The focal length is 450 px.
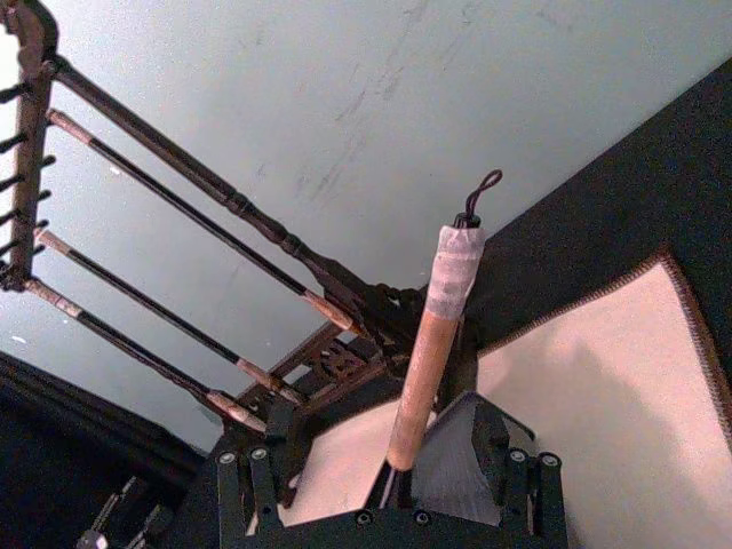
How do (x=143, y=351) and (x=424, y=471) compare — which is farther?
(x=143, y=351)

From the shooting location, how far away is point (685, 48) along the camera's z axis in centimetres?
30.5

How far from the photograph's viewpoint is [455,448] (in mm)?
216

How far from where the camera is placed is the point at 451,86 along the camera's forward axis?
36.3 cm

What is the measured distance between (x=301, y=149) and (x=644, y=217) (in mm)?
299

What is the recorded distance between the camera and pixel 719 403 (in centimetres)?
17.4

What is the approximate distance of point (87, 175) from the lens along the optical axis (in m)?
0.55

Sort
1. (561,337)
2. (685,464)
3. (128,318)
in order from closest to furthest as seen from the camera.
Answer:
(685,464) < (561,337) < (128,318)

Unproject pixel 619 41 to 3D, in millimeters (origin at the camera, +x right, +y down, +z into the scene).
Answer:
(179, -164, 313)

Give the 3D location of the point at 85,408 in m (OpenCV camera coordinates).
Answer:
(-0.608, 0.293, 0.975)

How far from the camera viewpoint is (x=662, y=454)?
18.3 centimetres

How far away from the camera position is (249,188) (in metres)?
0.49

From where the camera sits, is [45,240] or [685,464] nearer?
[685,464]

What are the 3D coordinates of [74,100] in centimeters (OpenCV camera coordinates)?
(-30.6, -18.6, 47.4)

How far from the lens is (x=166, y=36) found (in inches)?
15.62

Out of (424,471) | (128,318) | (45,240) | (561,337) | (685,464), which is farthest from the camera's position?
(128,318)

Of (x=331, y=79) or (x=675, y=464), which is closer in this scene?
(x=675, y=464)

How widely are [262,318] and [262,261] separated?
1.243 ft

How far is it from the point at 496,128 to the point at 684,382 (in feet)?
0.82

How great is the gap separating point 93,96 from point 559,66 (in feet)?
1.03

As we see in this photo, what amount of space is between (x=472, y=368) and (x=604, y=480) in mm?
131

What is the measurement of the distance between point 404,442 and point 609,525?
0.296ft

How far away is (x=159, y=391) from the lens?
0.90 meters
